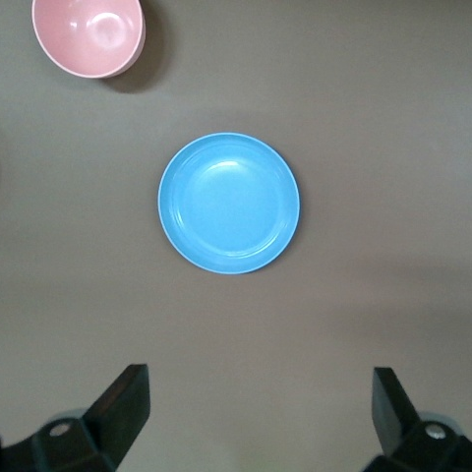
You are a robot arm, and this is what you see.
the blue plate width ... 199mm
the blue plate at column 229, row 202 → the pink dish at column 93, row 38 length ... 283mm
